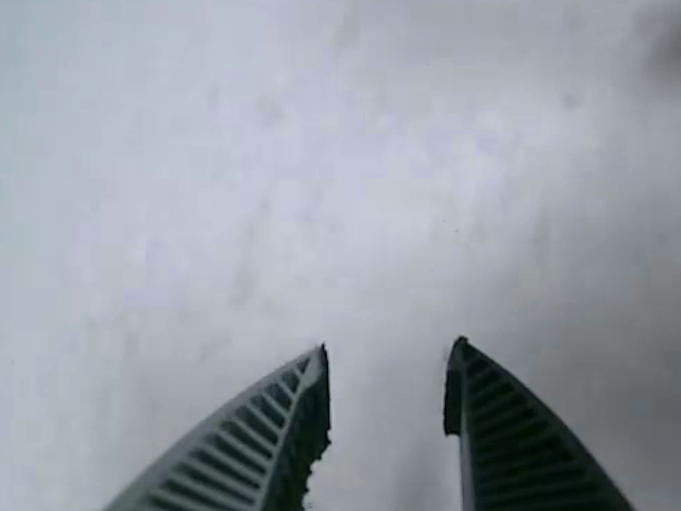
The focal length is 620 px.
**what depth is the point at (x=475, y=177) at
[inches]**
The depth is 6.6 in.

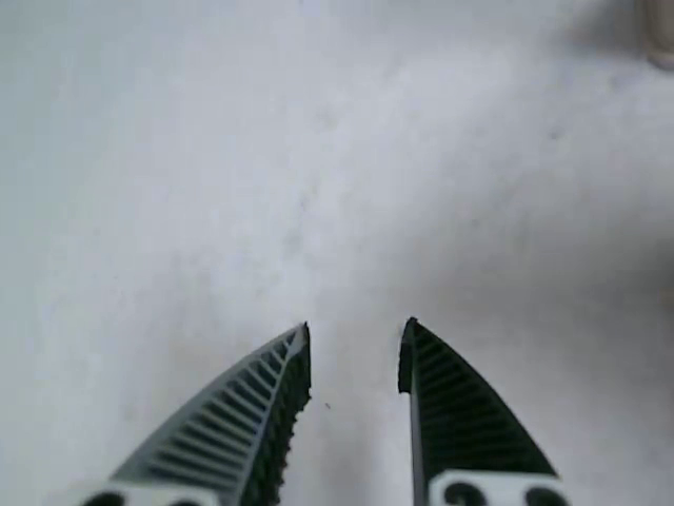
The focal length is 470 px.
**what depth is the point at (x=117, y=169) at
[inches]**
The depth is 9.8 in.

